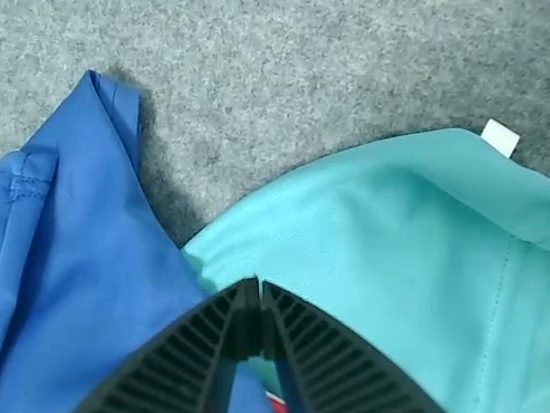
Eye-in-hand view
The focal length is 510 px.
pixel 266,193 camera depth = 199mm
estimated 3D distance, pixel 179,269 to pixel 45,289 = 55mm
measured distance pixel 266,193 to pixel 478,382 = 104mm
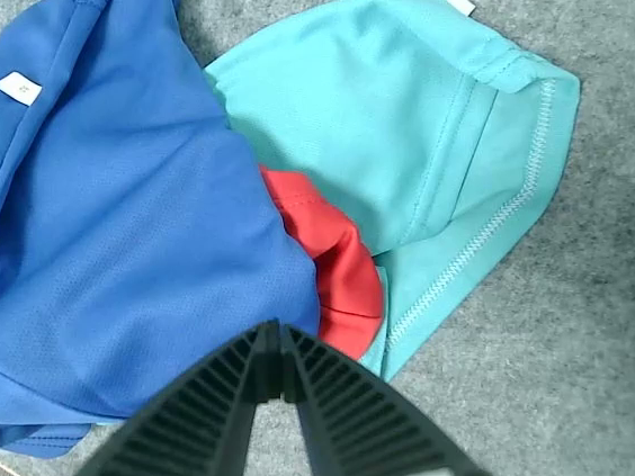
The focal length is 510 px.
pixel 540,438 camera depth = 252mm
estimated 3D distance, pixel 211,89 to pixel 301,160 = 50mm
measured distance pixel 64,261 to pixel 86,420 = 60mm
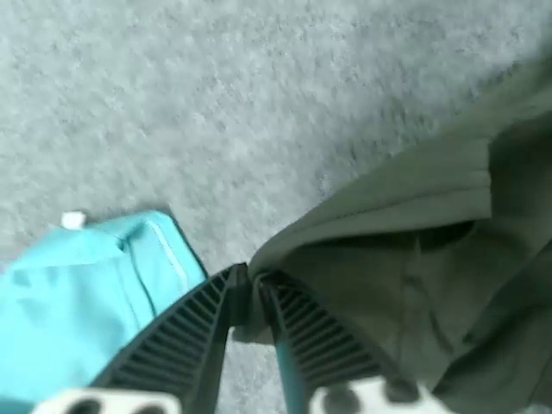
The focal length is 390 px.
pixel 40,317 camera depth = 224mm
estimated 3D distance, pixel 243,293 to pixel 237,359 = 108mm
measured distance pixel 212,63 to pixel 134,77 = 45mm
